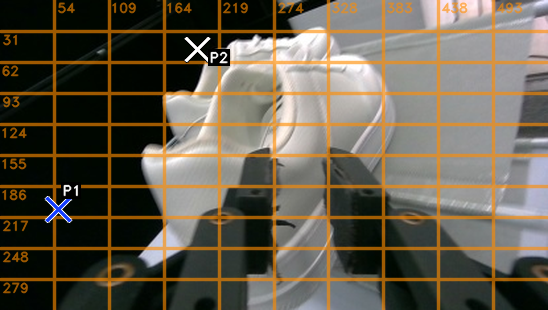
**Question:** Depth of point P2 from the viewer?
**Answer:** 53.5 inches.

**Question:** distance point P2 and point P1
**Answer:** 34.6 inches.

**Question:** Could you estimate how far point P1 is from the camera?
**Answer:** 41.2 inches.

